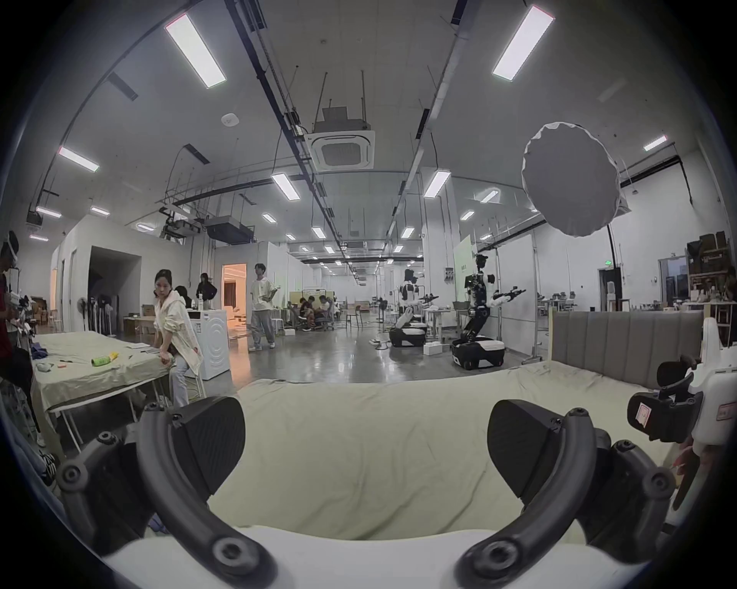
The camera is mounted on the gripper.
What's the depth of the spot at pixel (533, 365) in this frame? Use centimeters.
114.2 centimeters, roughly.
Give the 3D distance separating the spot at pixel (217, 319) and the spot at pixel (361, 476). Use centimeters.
About 270.5 centimeters, straight-line.
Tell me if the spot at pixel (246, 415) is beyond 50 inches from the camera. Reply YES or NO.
NO
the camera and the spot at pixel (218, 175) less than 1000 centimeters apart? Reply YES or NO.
YES
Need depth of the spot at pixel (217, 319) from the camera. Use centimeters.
I'd estimate 234.6 centimeters.
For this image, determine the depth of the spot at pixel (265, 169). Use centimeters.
547.1 centimeters.
